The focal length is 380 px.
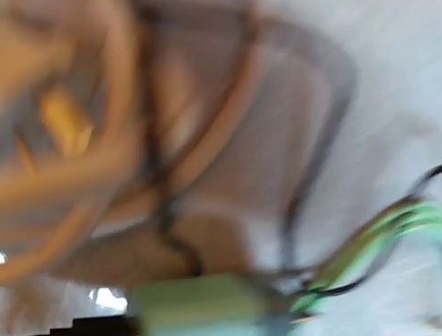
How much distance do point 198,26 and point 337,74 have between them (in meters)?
0.05

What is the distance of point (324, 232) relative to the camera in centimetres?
13.3

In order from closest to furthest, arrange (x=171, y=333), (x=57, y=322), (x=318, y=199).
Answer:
(x=171, y=333) → (x=57, y=322) → (x=318, y=199)

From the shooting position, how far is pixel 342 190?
132mm

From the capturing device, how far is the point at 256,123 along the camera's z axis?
11.8 cm

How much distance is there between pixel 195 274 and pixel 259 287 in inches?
0.91

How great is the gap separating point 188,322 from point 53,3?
3.73 inches

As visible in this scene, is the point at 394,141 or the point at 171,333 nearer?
the point at 171,333

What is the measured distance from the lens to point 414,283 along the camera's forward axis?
15.4 cm

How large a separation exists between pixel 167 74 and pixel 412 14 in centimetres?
10.1

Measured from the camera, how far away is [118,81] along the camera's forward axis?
8.0cm

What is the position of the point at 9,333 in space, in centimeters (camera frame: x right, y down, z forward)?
(-7.2, 5.1, 10.1)

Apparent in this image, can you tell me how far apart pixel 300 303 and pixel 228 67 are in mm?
85

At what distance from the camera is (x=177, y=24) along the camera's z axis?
105 mm

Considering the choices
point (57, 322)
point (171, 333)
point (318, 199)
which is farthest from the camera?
point (318, 199)

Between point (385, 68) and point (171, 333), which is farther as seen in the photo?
point (385, 68)

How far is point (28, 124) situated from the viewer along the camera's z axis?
9.0 centimetres

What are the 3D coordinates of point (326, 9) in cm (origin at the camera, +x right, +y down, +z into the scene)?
(3.5, -5.6, 11.9)

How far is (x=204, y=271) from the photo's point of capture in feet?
0.39

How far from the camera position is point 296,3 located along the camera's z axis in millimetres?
115

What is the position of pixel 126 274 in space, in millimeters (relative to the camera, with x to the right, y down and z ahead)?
(-30, 32, 112)

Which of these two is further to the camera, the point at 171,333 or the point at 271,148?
the point at 271,148
